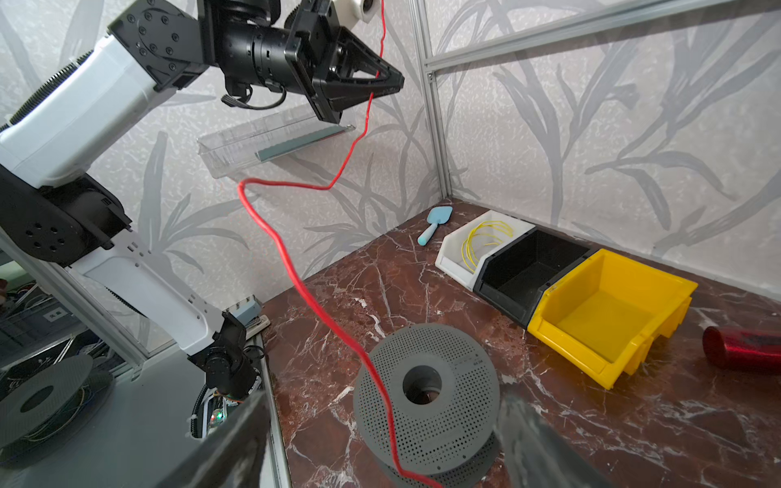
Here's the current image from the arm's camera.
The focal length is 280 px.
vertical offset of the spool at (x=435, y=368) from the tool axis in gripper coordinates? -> 23.7 cm down.
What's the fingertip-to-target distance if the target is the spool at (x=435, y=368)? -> Approximately 33.1 cm.
